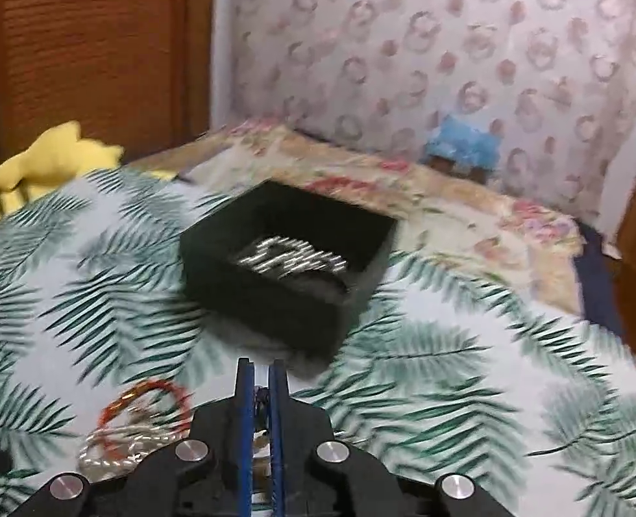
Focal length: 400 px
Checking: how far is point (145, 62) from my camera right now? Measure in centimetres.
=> 110.5 centimetres from the camera.
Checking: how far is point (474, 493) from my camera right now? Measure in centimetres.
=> 6.6 centimetres from the camera.
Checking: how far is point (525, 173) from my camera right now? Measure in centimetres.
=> 184.2 centimetres from the camera.
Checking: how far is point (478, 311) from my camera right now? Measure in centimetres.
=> 32.8 centimetres from the camera.
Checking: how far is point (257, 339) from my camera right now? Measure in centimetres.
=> 27.3 centimetres from the camera.
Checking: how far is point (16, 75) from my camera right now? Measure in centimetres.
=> 69.1 centimetres from the camera.
